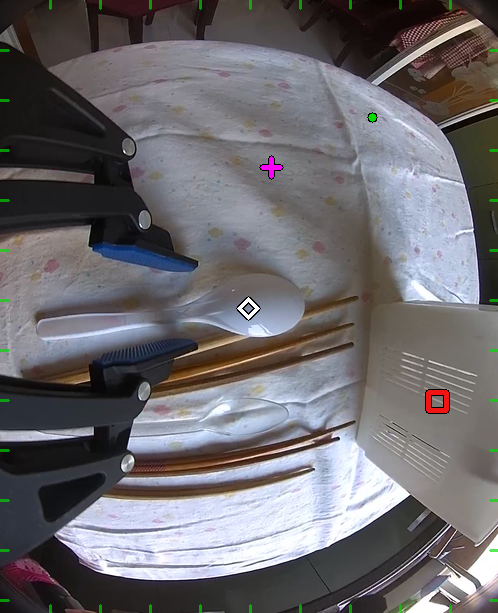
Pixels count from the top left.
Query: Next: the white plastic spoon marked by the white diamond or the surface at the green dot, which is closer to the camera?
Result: Closer: the white plastic spoon marked by the white diamond
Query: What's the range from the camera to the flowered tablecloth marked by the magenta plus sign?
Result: 140 millimetres.
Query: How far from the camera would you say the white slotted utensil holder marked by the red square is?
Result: 104 millimetres or so.
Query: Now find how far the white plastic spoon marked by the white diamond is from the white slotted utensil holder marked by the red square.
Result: It's about 128 millimetres.
